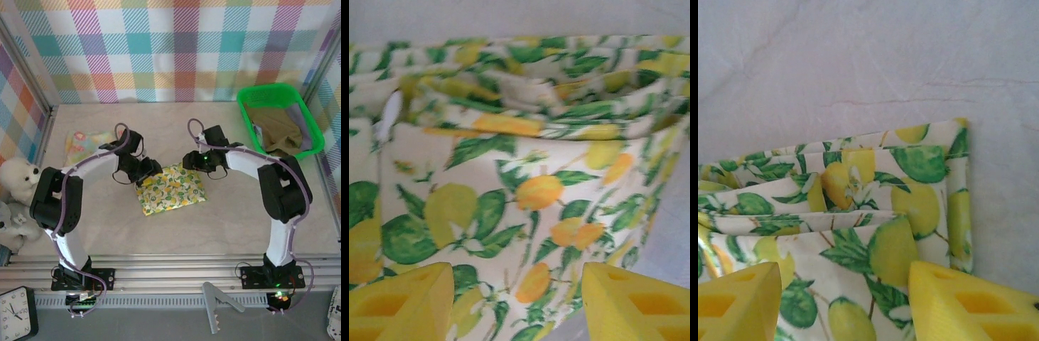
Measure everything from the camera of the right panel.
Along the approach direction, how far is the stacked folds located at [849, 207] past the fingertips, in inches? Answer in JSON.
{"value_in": 1.1}

